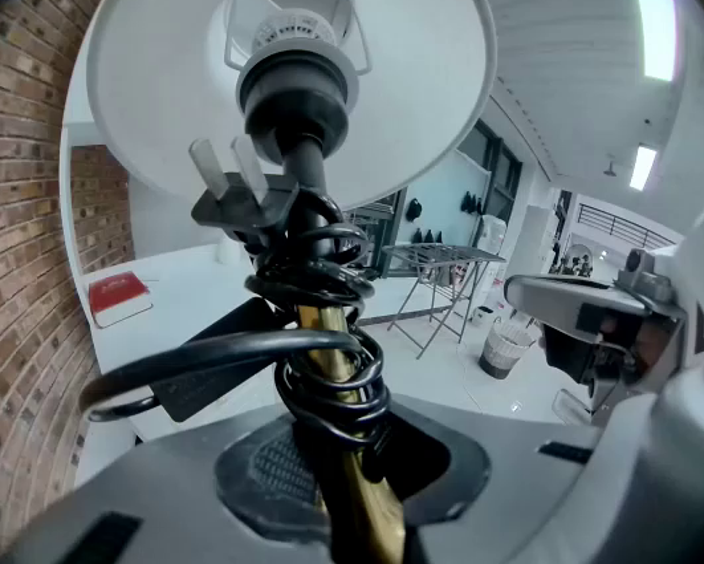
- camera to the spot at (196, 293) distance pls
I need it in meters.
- 0.555 m
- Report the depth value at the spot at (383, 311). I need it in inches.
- 77.4 in
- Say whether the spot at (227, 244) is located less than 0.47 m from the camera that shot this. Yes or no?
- no
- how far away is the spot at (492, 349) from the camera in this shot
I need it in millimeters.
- 1464 mm
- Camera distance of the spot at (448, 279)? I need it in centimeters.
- 236.7 cm
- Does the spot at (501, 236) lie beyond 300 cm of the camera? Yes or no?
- no
